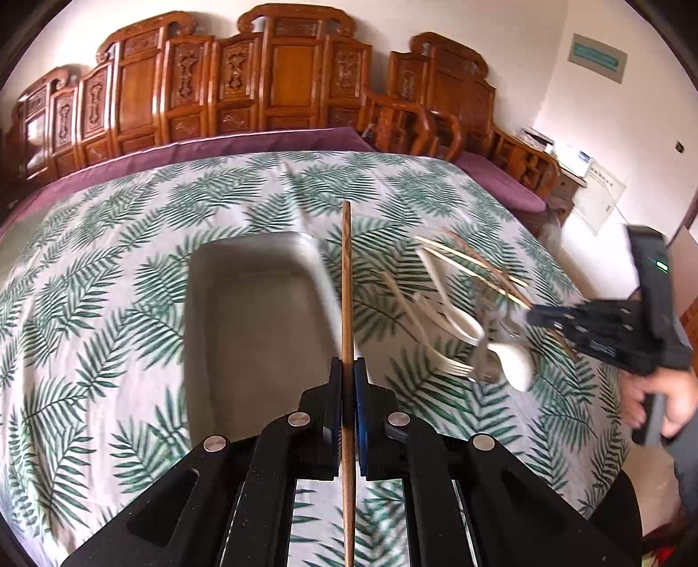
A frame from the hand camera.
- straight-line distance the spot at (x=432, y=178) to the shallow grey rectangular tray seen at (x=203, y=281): 53 centimetres.
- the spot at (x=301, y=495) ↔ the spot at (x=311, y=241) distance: 22 centimetres.
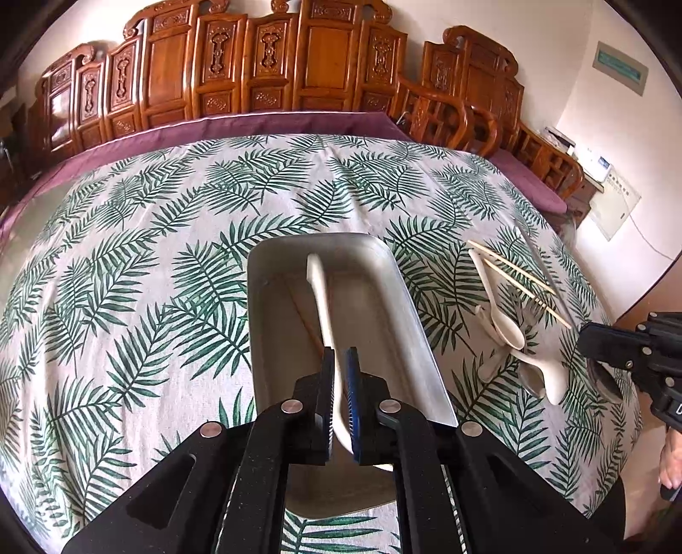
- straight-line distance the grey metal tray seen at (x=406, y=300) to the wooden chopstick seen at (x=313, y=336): 9 centimetres.
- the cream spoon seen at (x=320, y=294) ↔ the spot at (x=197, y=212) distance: 21 centimetres.
